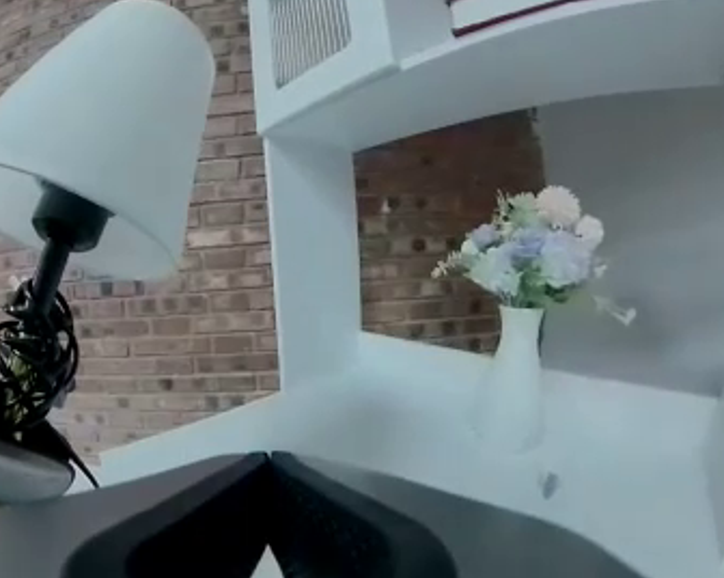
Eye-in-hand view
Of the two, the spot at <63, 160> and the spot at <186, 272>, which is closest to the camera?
spot at <63, 160>
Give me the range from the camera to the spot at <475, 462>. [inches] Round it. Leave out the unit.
16
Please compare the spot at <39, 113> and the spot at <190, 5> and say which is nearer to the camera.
spot at <39, 113>
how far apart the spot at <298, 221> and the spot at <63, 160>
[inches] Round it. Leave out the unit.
21
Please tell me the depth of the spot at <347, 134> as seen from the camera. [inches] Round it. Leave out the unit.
24
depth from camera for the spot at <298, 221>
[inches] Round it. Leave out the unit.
24
